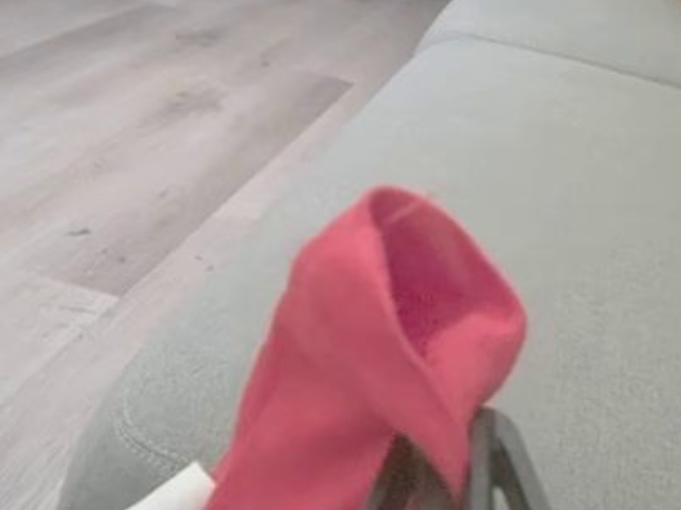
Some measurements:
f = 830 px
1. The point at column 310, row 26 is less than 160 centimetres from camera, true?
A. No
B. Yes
A
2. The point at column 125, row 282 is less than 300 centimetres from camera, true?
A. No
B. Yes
B
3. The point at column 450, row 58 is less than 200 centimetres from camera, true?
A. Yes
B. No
A
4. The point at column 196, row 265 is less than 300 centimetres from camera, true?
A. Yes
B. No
A
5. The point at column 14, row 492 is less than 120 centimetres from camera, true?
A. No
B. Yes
B
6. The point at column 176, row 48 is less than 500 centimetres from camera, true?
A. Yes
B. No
A
